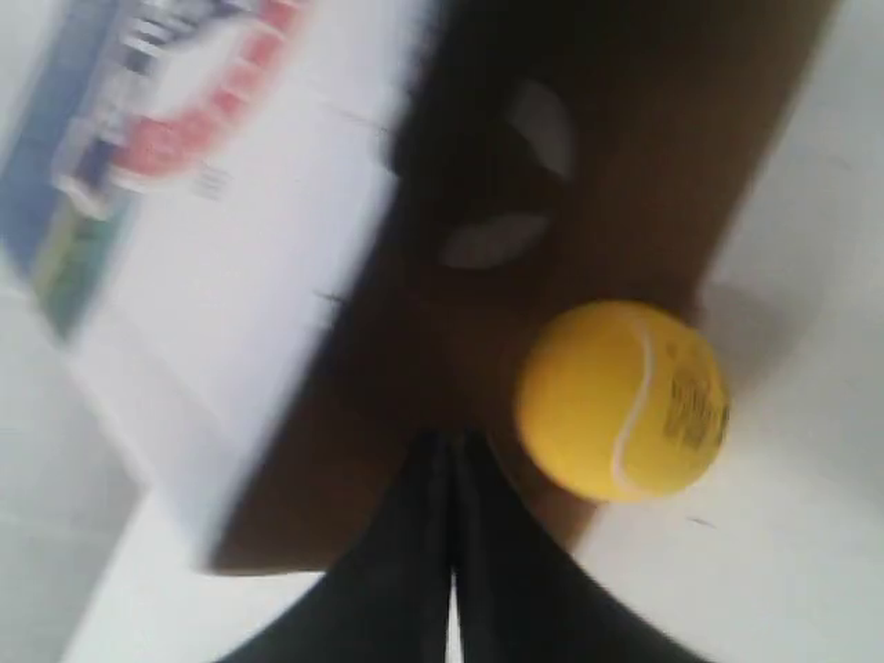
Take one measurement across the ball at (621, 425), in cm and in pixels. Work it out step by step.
Physical size ≈ 5.4 cm
Endpoints: (621, 301), (621, 502)
Size in pixels = 502 − 301 = 201 px
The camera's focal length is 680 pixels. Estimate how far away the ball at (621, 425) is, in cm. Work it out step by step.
Depth = focal length × physical size / size in pixels = 680 × 5.4 / 201 = 18.3 cm
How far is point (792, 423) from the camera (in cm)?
20.5
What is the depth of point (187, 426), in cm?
15.7
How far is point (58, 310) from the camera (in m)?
0.219
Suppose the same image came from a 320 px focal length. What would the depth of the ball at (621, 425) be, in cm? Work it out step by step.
Depth = focal length × physical size / size in pixels = 320 × 5.4 / 201 = 8.6 cm
